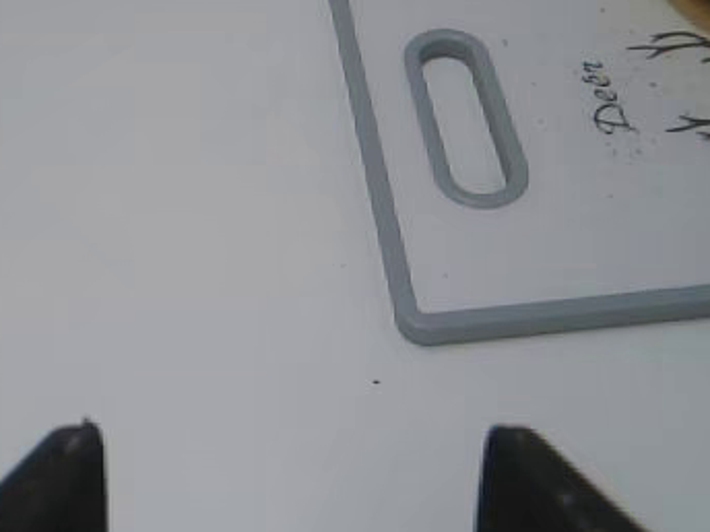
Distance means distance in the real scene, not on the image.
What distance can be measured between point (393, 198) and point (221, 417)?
12.3 cm

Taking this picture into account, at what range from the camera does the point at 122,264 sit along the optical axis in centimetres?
42.1

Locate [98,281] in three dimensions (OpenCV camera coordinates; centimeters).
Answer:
(-10.7, 0.7, 41.5)

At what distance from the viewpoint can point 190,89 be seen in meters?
0.485

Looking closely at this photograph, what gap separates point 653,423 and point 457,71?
192mm

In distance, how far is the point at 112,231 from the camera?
43.1 centimetres

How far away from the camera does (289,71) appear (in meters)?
0.492

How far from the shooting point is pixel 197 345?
398mm

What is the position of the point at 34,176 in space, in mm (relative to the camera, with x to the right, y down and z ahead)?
(-146, -41, 450)

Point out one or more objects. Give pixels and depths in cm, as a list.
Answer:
- board (535, 267): 41.5 cm

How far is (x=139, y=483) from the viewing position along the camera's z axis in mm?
362

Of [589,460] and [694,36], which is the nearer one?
[589,460]

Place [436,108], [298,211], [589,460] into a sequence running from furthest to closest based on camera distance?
1. [436,108]
2. [298,211]
3. [589,460]

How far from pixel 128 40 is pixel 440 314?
0.227 meters

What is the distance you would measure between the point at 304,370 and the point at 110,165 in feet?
0.461

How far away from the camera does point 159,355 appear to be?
1.293 feet

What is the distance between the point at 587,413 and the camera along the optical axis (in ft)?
1.257

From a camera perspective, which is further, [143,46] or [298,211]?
[143,46]
